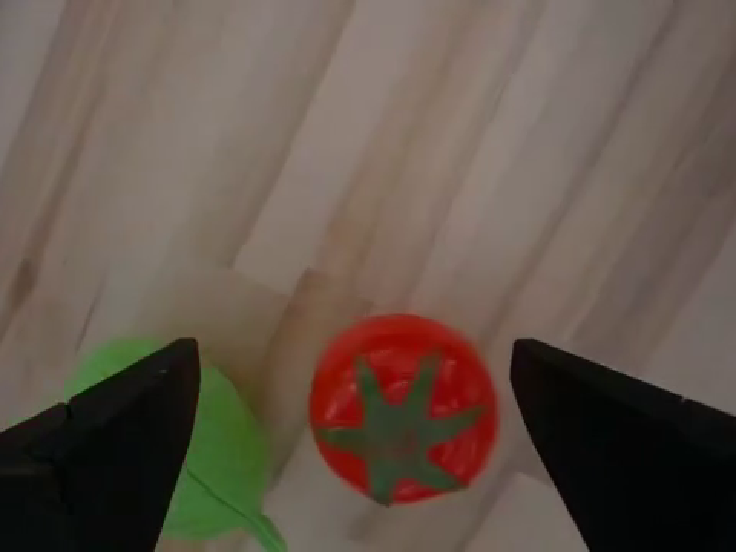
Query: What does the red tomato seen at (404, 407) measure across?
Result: Around 0.050 m.
